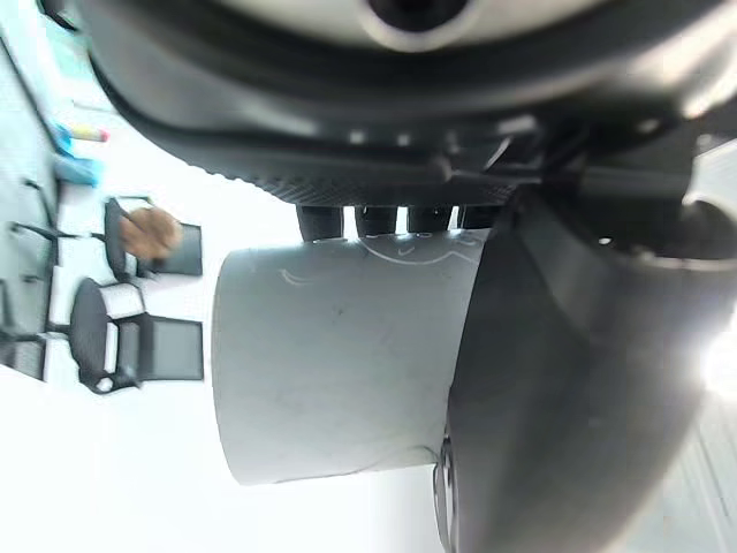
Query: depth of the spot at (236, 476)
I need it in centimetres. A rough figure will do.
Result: I'd estimate 8 cm.
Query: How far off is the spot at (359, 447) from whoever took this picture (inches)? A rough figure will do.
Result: 3 in from the camera.
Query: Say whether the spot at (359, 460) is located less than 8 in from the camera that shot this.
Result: yes
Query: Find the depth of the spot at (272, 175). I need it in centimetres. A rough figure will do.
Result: Approximately 6 cm.
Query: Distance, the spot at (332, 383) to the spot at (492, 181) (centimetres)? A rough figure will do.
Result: approx 5 cm
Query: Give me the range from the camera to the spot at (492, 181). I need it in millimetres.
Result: Roughly 58 mm from the viewpoint.
